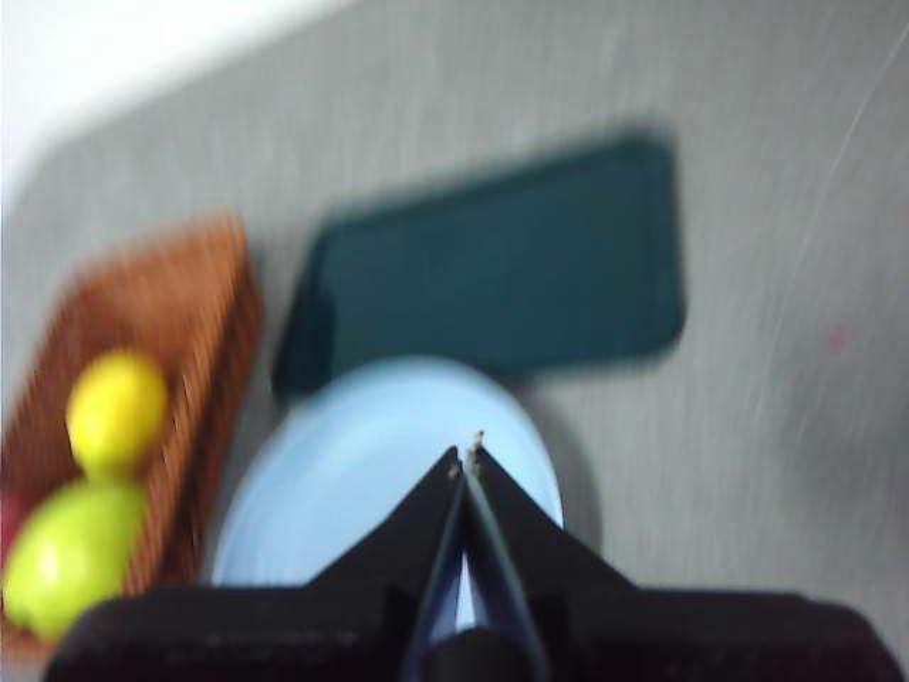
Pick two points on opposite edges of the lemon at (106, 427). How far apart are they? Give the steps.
True size ≈ 8.4 cm
Endpoints: (85, 470), (143, 355)
Apparent size = sqrt((143 - 85)^2 + (470 - 355)^2) = 129 px
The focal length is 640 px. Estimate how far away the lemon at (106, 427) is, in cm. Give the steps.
Distance from the camera = focal length * true size / apparent size = 640 * 8.4 / 129 = 41.7 cm
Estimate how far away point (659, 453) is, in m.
0.295
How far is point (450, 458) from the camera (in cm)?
12.2
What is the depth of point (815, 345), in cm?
28.5
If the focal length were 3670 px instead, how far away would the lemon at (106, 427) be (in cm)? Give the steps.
Distance from the camera = focal length * true size / apparent size = 3670 * 8.4 / 129 = 239.0 cm
